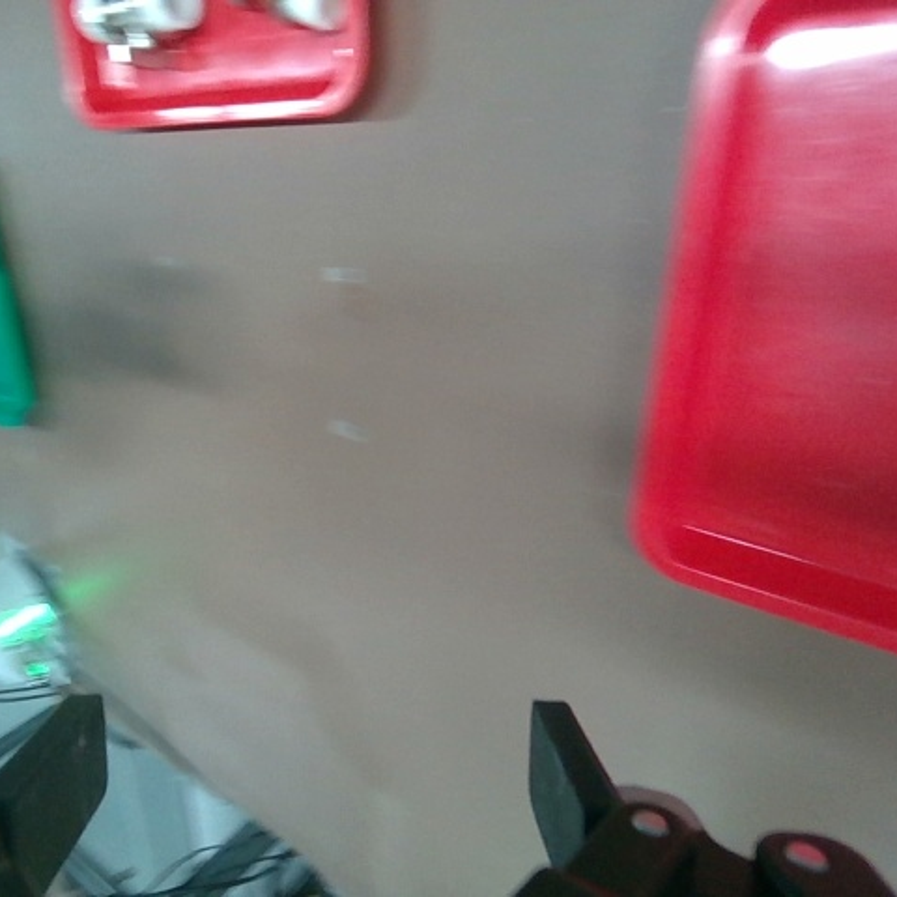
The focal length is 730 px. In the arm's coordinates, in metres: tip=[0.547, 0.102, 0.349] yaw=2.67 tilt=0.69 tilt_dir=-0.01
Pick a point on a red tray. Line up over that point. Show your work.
Red tray: pixel (802, 490)
Where the gripper would land: (693, 369)
Error right in the image ~ 0.066 m
Error up in the image ~ -0.065 m
Image right, in the arm's axes = (cos(yaw), sin(yaw)) = (cos(2.67), sin(2.67)) = (-0.891, 0.454)
Image up, in the arm's axes = (-sin(yaw), cos(yaw)) = (-0.454, -0.891)
Move = error right * image right + error up * image up = 0.066 * (-0.891, 0.454) + (-0.065) * (-0.454, -0.891) = (-0.029, 0.088) m
Goal = tip + move = (0.547, 0.102) + (-0.029, 0.088) = (0.518, 0.190) m
Length of the move = sqrt((-0.029)**2 + 0.088**2) = 0.093 m
Lined up before moving (within 0.02 m)? 0.093 >= 0.02, so no
